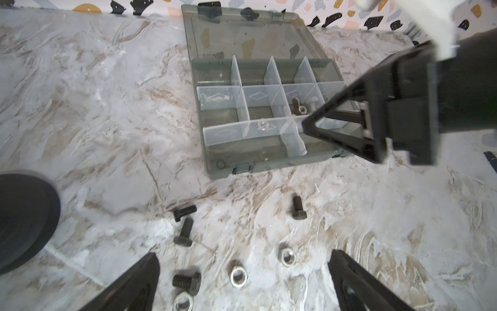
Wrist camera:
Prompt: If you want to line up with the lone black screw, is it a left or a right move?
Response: right

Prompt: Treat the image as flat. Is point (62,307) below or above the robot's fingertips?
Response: below

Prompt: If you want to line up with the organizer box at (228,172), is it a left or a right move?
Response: left

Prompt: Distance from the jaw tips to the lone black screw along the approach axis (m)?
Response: 0.160 metres

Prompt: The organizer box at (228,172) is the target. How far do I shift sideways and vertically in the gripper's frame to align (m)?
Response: left by 0.023 metres, down by 0.036 metres

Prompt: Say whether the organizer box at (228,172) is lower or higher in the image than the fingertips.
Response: higher

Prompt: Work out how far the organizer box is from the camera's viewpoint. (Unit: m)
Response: 0.246 metres

